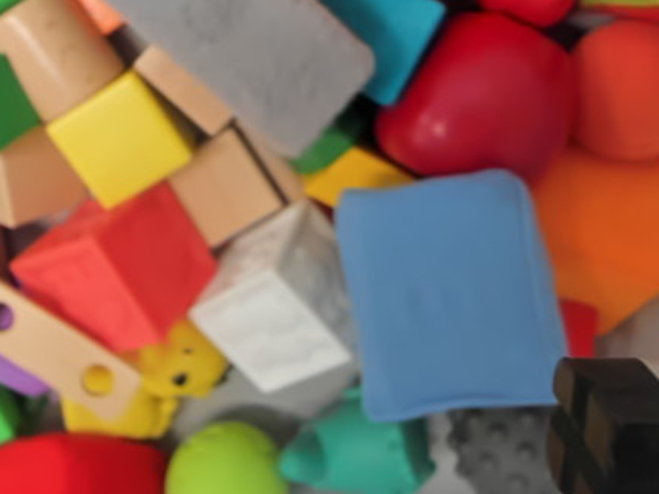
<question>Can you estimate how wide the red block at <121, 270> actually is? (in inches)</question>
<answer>In reality, the red block at <121, 270> is 3 inches wide.</answer>
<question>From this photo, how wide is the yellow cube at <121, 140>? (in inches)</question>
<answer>The breadth of the yellow cube at <121, 140> is about 2 inches.</answer>
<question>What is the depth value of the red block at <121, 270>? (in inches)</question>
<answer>Along the camera's viewing axis, the red block at <121, 270> is 13 inches out.</answer>
